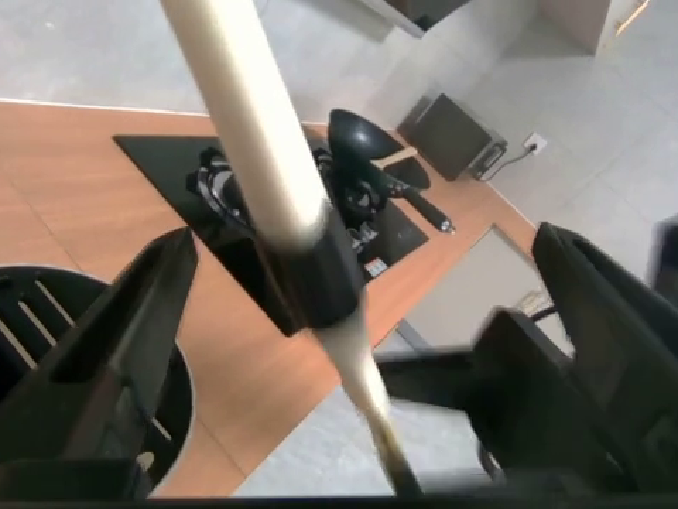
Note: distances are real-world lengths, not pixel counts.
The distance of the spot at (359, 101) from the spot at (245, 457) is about 1.17 m.
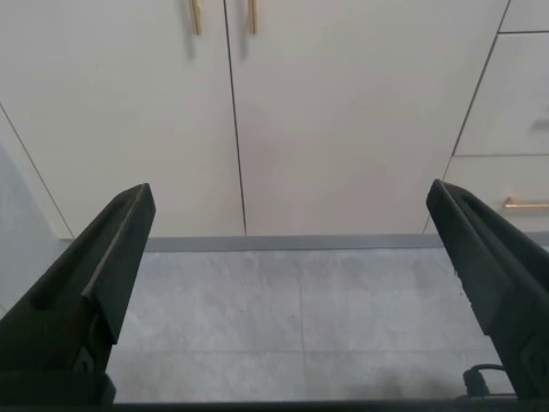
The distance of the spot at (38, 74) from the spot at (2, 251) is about 0.33 m.
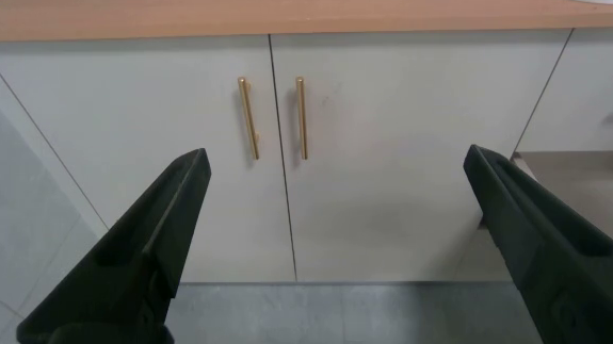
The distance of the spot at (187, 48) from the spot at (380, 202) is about 0.46 m.
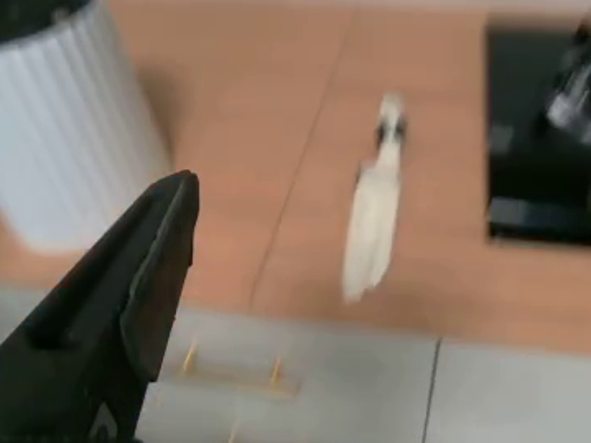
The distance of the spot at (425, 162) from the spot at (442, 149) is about 0.03 m.
